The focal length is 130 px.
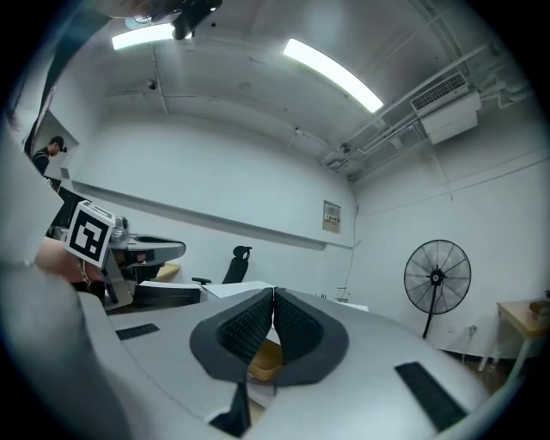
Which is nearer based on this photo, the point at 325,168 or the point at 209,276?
the point at 209,276

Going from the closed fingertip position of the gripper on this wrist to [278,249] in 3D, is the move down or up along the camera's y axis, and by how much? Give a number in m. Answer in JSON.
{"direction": "down", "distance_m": 0.427}

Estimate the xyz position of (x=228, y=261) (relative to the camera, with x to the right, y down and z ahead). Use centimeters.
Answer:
(-66.7, 59.5, 172.3)

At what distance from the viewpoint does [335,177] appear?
8.693 ft

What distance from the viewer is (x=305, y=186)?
227.9cm

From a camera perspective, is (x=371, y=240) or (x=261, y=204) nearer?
(x=261, y=204)

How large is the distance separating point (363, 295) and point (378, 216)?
1.527 metres

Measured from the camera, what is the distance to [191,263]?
1532mm

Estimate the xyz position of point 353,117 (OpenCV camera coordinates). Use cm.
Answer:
(130.6, -171.1, 162.7)

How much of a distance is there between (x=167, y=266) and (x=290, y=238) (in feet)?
6.147

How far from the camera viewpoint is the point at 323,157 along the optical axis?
237.8 centimetres

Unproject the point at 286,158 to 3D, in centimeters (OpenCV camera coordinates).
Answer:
(20.4, -111.3, 222.0)

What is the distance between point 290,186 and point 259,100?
1534 mm

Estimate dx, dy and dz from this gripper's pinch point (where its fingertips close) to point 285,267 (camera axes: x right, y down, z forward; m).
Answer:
(0.176, 0.730, 1.923)

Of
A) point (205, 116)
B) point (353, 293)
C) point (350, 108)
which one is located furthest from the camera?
point (353, 293)

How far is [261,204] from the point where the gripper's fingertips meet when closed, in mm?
1842

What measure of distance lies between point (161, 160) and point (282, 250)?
2.336 metres

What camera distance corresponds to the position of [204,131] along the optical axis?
1.732 m

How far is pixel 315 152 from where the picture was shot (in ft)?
7.788

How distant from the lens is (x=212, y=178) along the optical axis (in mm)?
1696

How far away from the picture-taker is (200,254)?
1598 millimetres

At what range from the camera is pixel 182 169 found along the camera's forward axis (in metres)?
1.546

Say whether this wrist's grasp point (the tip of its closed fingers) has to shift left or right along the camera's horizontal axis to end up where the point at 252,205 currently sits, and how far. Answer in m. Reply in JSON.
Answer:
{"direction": "left", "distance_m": 0.331}

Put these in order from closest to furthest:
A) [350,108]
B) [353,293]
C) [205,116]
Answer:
[350,108], [205,116], [353,293]

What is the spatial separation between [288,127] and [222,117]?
1154 millimetres

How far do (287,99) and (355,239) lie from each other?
2.954m

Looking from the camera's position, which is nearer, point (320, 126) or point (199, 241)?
point (199, 241)
